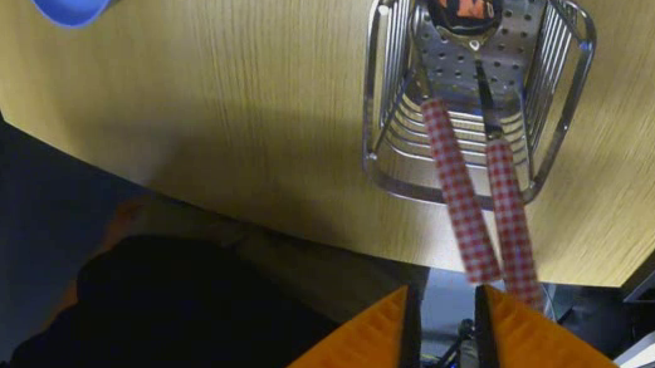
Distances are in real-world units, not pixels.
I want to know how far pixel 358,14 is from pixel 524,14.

roughly 97 mm

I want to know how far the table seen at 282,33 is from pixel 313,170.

roughly 129 mm

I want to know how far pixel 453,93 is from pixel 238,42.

roughly 155 mm

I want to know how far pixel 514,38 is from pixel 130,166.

roughly 434 mm

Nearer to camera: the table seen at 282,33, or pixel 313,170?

Pretty sure it's the table seen at 282,33.

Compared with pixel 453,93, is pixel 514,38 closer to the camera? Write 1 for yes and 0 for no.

1

